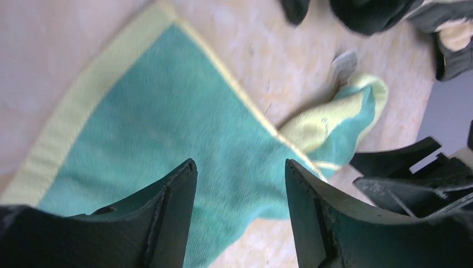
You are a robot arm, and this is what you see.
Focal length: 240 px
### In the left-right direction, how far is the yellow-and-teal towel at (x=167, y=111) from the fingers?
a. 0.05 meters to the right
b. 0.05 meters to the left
b

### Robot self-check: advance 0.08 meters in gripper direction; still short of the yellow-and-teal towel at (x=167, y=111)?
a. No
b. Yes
a

